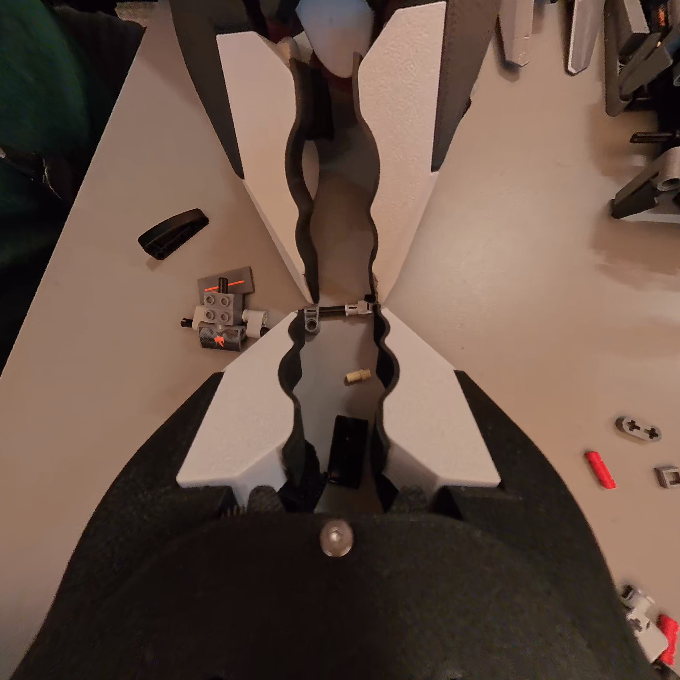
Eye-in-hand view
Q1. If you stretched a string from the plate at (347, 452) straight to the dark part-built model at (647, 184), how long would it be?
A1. Around 7.3 inches.

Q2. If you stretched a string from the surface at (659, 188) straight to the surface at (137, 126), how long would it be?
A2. Around 11.9 inches.

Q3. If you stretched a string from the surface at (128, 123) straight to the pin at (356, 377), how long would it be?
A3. Around 9.4 inches.

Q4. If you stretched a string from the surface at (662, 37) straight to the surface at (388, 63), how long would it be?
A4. Around 6.1 inches.

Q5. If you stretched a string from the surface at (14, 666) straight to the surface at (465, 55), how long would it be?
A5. Around 12.5 inches.

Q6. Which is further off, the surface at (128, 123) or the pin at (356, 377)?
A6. The surface at (128, 123), I'd say.

